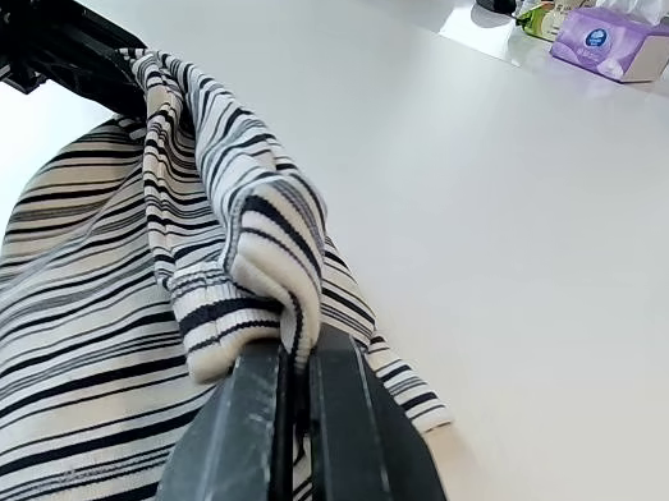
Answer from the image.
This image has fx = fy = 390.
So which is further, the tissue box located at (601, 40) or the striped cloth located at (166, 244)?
the tissue box

